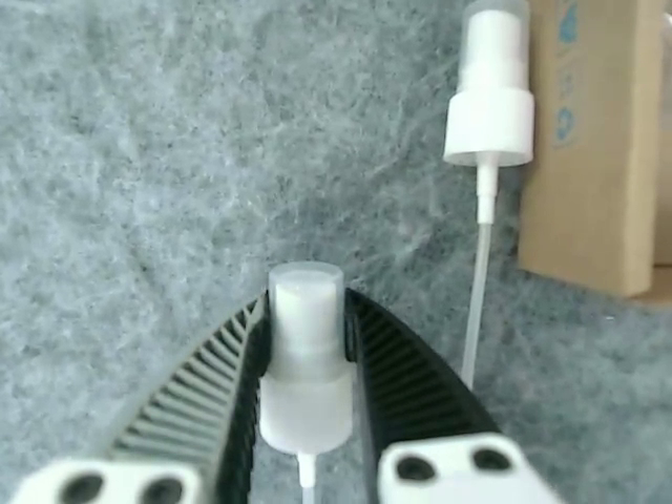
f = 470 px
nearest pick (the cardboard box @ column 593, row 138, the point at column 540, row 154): the cardboard box @ column 593, row 138
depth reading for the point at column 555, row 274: 4.4 inches
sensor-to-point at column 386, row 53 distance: 5.1 inches
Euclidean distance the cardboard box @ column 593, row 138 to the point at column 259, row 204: 3.3 inches
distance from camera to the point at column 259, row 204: 5.2 inches
